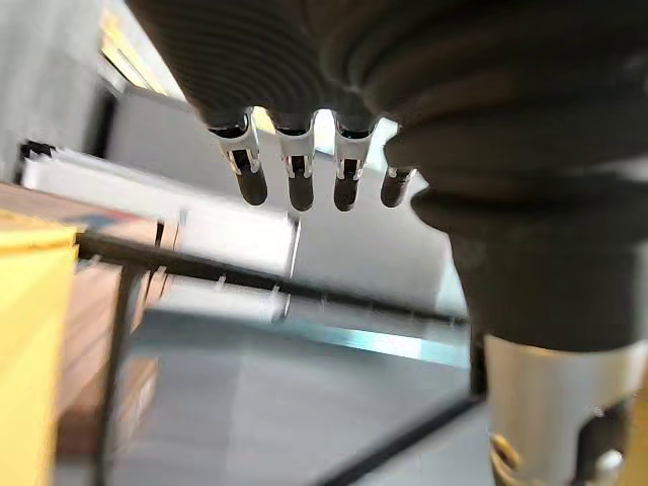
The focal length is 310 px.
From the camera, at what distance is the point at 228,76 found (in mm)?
79

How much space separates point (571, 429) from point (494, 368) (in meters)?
0.016

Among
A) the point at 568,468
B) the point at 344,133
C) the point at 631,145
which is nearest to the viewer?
the point at 631,145

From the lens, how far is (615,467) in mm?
60

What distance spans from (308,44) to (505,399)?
0.086 m

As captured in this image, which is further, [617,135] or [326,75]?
[326,75]

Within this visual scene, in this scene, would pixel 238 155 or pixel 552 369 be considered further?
pixel 238 155

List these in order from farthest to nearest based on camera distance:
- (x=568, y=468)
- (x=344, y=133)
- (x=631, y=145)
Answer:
(x=344, y=133)
(x=568, y=468)
(x=631, y=145)

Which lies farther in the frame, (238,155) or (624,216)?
(238,155)

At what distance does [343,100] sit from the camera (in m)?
0.090

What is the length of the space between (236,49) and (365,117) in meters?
0.051

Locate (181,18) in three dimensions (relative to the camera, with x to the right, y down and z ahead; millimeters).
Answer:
(-31, -47, 62)

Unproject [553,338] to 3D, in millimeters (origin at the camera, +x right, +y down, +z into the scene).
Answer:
(38, 15, 54)

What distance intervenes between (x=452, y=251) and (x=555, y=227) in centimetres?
2.1

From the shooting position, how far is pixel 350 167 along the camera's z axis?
164 millimetres

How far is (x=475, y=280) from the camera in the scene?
6.1 cm

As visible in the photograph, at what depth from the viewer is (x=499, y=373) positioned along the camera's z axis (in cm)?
6.4

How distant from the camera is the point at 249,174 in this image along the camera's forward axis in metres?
0.155

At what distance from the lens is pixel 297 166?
0.170m

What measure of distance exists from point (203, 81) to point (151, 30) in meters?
0.016

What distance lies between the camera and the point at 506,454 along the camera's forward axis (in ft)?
0.227

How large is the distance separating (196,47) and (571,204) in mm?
80

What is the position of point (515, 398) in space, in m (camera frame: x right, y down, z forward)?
(0.037, 0.029, 0.063)
